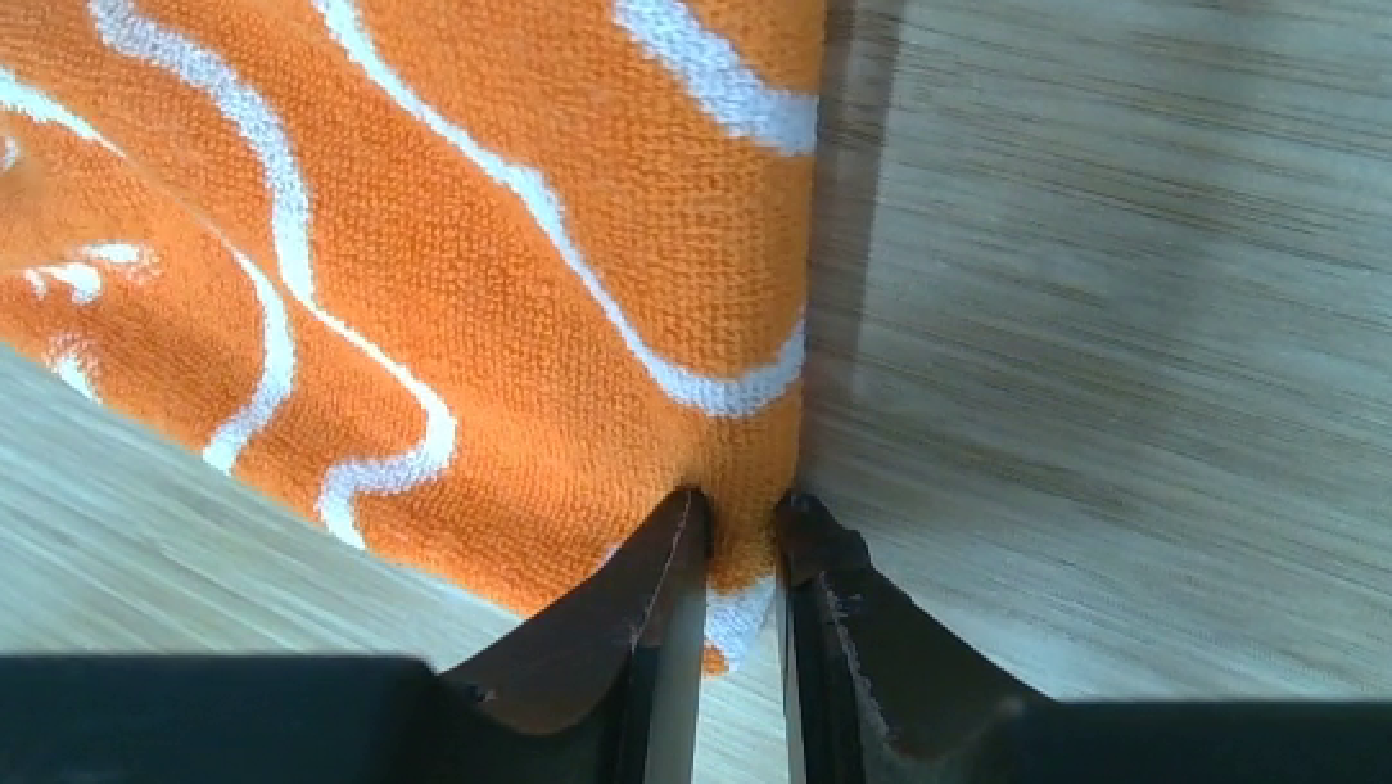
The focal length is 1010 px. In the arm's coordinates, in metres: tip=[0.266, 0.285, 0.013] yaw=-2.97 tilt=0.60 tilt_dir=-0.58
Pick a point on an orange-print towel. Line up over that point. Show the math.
Orange-print towel: at (376, 114)
Spot straight below the gripper: (740, 523)
Error right in the picture: about -0.052 m
Error up in the picture: about 0.057 m
Picture right, in the arm's axes = (cos(yaw), sin(yaw)) = (cos(-2.97), sin(-2.97)) = (-0.985, -0.171)
Picture up, in the arm's axes = (-sin(yaw), cos(yaw)) = (0.171, -0.985)
Move = error right * picture right + error up * picture up = -0.052 * (-0.985, -0.171) + 0.057 * (0.171, -0.985) = (0.061, -0.047) m
Goal = tip + move = (0.266, 0.285) + (0.061, -0.047) = (0.327, 0.238) m
Distance to move = sqrt(0.061^2 + (-0.047)^2) = 0.077 m
Lined up already (within 0.02 m)? 0.077 >= 0.02, so no
